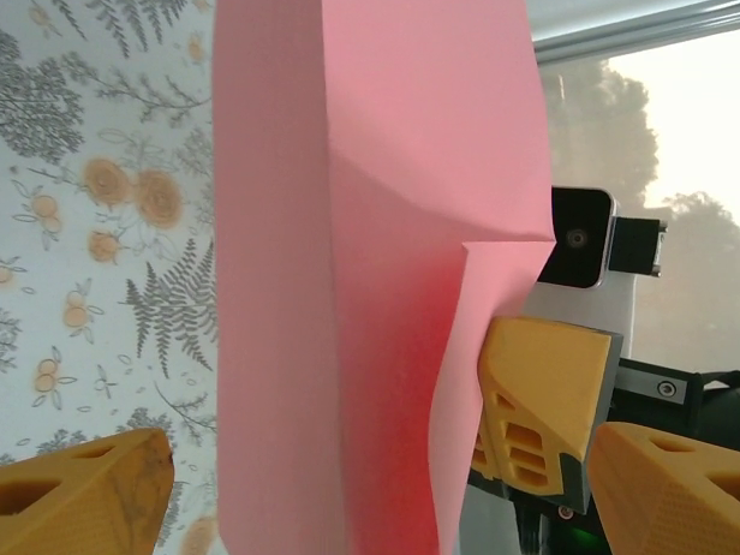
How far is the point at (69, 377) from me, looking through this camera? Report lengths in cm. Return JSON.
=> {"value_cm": 25.2}
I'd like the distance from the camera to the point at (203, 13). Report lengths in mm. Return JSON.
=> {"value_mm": 374}
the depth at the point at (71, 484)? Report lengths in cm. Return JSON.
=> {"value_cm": 6.9}
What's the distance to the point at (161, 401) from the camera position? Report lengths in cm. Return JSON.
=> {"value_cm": 30.9}
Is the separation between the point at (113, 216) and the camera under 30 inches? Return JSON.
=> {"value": true}
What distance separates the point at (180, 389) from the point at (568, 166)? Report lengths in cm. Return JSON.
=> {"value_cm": 68.1}
